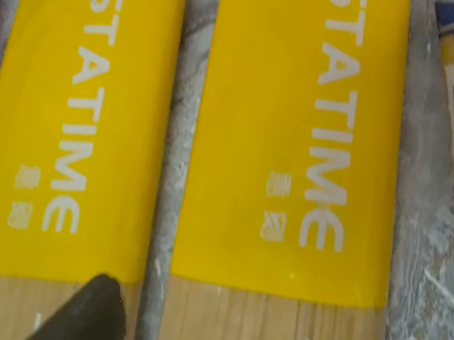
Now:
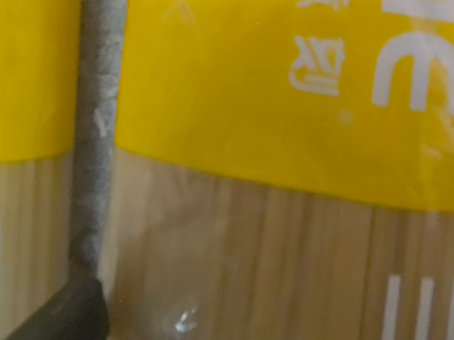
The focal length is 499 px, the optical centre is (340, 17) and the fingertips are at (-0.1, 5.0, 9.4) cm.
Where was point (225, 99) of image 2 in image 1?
[228, 244]
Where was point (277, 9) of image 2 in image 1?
[255, 198]
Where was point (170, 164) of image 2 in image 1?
[196, 280]
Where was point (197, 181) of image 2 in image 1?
[209, 289]
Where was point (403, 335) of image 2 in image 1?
out of view
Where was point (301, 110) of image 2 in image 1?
[264, 250]
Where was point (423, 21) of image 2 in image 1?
[323, 204]
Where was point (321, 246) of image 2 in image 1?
[271, 323]
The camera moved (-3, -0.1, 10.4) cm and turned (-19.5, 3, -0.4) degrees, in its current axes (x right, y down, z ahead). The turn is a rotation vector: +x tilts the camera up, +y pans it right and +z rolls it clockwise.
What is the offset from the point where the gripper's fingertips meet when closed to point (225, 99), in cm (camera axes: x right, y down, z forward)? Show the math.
In image 1: (228, 244)
Lens distortion: small, but non-square pixels can throw off triangulation
Depth by eye ~ 8.9 cm
Right of the camera = (x - centre x) * depth / focal length = (225 - 340) * 8.9 / 499 = -2.1 cm
Down from the camera = (y - centre y) * depth / focal length = (99 - 17) * 8.9 / 499 = 1.5 cm
From the fingertips = (right, down, depth) - fingertips = (-2.1, 1.5, 8.9) - (-0.1, 5.0, 9.4) = (-2.0, -3.5, -0.5) cm
Is that point where the fingertips would close? no
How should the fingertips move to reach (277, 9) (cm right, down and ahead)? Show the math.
In image 1: (255, 198)
Lens distortion: small
With the camera's turn undone = (255, 198) rotated by (19.5, -3, 0.4) degrees = (233, 21)
Disparity in x = 233 - 277 = -44 px
Pixels from centre = 233 - 340 = -107 px
Depth = (focal length * move right - pixels from centre * move ahead) / disparity = (499 * (-3) - (-107) * 10.4) / (-44) = (-1497 - (-1112.8)) / (-44) = -384.2 / (-44) = 8.7 cm
Right of the camera = (x - centre x) * depth / focal length = (277 - 340) * 8.7 / 499 = -1.1 cm
Down from the camera = (y - centre y) * depth / focal length = (9 - 17) * 8.7 / 499 = -0.1 cm
From the fingertips = (right, down, depth) - fingertips = (-1.1, -0.1, 8.7) - (-0.1, 5.0, 9.4) = (-1.0, -5.1, -0.7) cm
Is that point where the fingertips would close? no
